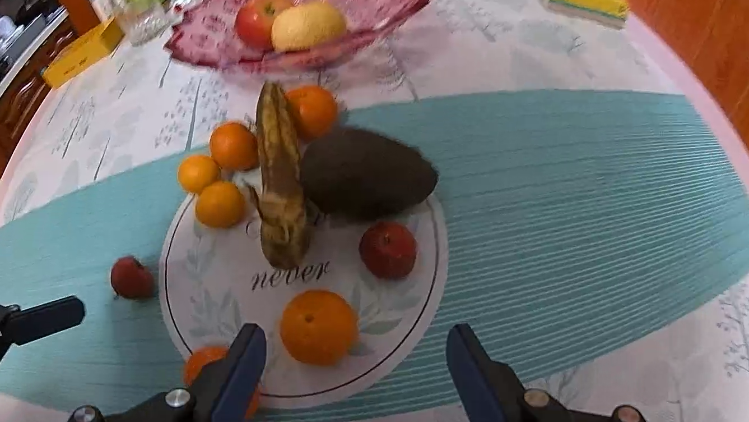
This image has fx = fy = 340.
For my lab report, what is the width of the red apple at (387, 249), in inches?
1.3 inches.

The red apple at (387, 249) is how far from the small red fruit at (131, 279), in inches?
6.8 inches.

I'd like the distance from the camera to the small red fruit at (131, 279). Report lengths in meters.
0.198 meters.

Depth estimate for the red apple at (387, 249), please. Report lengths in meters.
0.185 meters.

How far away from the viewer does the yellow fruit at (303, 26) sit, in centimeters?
25.3 centimeters.

